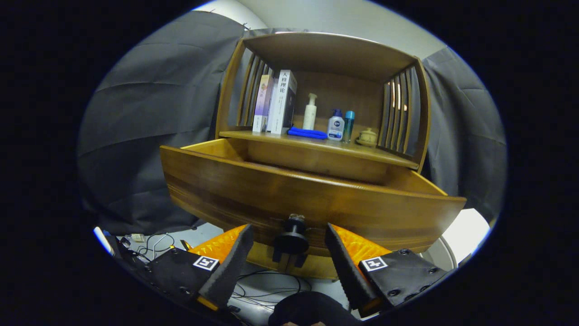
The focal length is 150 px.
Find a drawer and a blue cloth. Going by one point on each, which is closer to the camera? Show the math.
Drawer: at (262, 187), depth ≈ 15.2 cm
Blue cloth: at (312, 134), depth ≈ 50.4 cm
Comparison: 15.2 < 50.4
Closer to the camera: drawer
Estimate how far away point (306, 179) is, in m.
0.14
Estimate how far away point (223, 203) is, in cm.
17.8
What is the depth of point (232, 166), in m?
0.15
